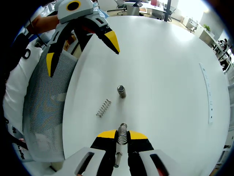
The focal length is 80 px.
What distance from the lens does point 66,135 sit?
0.188 meters

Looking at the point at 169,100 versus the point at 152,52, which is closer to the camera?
the point at 169,100

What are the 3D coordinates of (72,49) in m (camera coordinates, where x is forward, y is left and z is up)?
(1.209, 1.018, 0.948)

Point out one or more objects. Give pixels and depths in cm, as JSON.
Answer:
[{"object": "spring", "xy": [122, 133], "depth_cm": 9.5}]

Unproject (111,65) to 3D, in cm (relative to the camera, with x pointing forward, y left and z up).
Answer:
(23.5, 3.1, 9.0)

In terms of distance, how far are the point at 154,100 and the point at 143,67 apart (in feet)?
0.336

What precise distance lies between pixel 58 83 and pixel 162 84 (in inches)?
13.85

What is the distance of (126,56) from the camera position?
239 mm

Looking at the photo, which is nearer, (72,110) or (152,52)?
(72,110)

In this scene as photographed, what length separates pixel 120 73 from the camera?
0.735ft

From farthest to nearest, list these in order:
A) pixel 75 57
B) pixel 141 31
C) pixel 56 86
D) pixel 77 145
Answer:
pixel 141 31, pixel 75 57, pixel 56 86, pixel 77 145

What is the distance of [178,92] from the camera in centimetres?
19.2

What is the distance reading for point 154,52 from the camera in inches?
9.31

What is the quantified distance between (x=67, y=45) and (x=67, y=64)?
163.8cm

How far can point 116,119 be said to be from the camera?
0.628 ft

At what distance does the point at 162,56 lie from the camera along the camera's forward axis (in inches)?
9.08

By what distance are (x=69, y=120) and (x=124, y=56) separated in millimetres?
280

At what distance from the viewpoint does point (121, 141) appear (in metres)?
0.087
